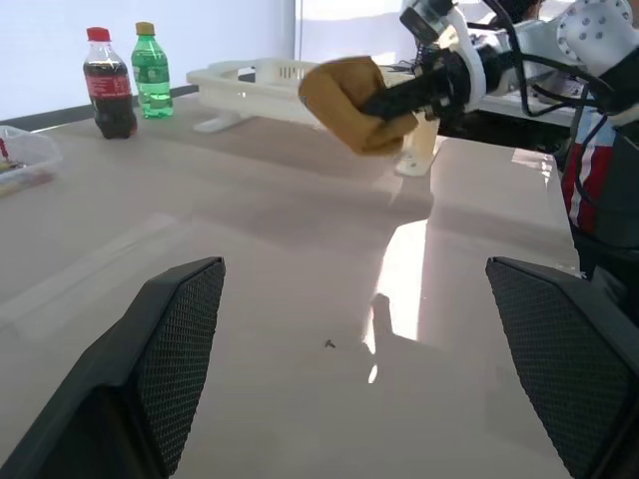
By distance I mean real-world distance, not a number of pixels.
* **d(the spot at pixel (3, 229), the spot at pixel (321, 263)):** 305 mm
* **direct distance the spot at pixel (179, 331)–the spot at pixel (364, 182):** 455 mm
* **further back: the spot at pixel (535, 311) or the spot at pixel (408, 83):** The spot at pixel (408, 83)
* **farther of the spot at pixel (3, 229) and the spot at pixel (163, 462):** The spot at pixel (3, 229)
